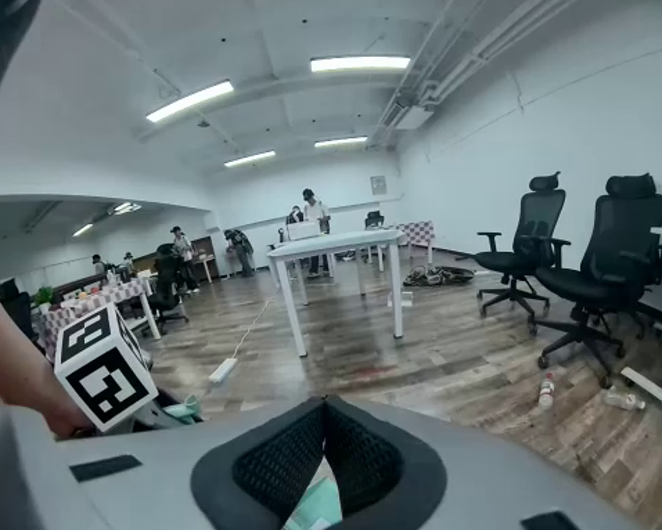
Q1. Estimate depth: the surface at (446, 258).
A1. Approx. 3841 millimeters

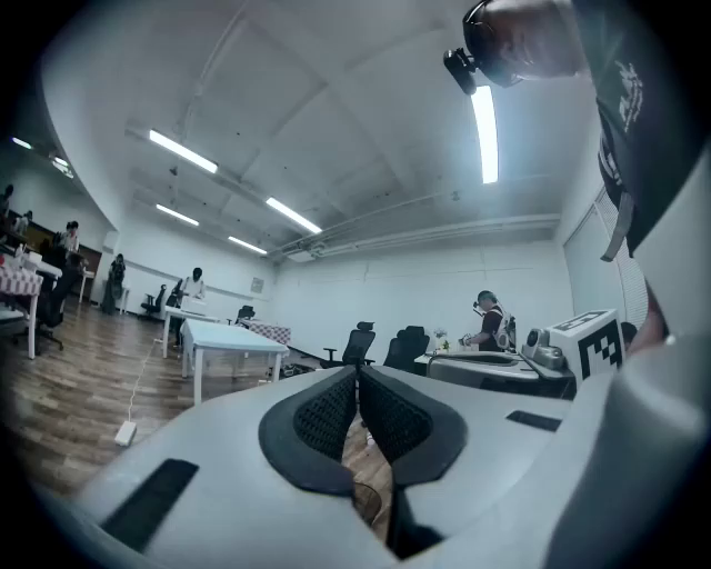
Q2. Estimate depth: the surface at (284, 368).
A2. Approx. 2598 millimeters

